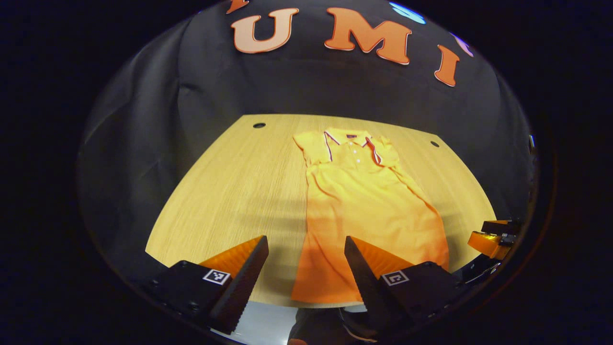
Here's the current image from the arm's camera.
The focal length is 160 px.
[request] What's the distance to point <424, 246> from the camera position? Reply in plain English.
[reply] The estimated depth of point <424, 246> from the camera is 0.211 meters.
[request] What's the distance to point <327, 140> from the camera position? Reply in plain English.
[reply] The estimated depth of point <327, 140> from the camera is 0.503 meters.
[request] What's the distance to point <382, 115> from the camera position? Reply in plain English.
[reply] The estimated depth of point <382, 115> from the camera is 0.637 meters.
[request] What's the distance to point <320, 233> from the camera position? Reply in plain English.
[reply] The estimated depth of point <320, 233> from the camera is 0.257 meters.
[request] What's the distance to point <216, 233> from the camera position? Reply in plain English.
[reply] The estimated depth of point <216, 233> from the camera is 0.243 meters.
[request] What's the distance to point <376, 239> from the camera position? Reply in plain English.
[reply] The estimated depth of point <376, 239> from the camera is 0.241 meters.
